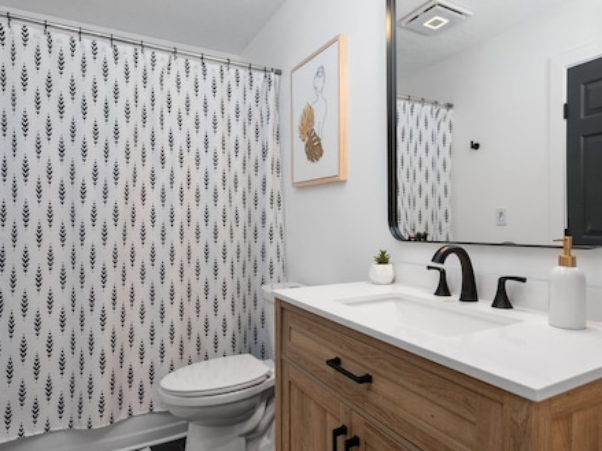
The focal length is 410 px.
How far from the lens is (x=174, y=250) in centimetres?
211

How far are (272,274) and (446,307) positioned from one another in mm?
1310

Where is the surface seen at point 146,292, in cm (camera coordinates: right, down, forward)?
(-76, 33, 205)

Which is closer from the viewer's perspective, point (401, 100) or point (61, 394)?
point (401, 100)

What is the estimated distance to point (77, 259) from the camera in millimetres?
1940

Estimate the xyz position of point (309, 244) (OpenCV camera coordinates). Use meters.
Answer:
(0.05, 0.10, 2.12)

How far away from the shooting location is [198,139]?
85.3 inches

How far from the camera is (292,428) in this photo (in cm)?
129

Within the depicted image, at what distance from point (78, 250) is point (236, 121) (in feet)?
3.34

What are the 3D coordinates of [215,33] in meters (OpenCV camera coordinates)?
(-0.56, -1.27, 2.73)

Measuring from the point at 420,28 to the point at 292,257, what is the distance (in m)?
1.34

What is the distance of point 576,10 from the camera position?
3.12 feet

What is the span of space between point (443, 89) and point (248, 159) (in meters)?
1.25

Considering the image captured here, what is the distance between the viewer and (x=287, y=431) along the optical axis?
4.34ft

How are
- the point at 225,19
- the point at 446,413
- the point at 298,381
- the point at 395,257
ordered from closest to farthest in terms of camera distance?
the point at 446,413 < the point at 298,381 < the point at 395,257 < the point at 225,19

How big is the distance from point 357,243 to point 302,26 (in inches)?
47.9

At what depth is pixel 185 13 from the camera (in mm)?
2458

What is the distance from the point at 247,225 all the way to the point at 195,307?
519mm

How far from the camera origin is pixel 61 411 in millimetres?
1932

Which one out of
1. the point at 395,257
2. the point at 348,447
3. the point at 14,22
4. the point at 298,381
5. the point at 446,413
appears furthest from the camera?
the point at 14,22

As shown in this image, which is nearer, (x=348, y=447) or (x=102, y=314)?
(x=348, y=447)

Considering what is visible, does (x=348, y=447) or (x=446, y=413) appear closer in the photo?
(x=446, y=413)

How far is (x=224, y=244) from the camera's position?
7.32ft
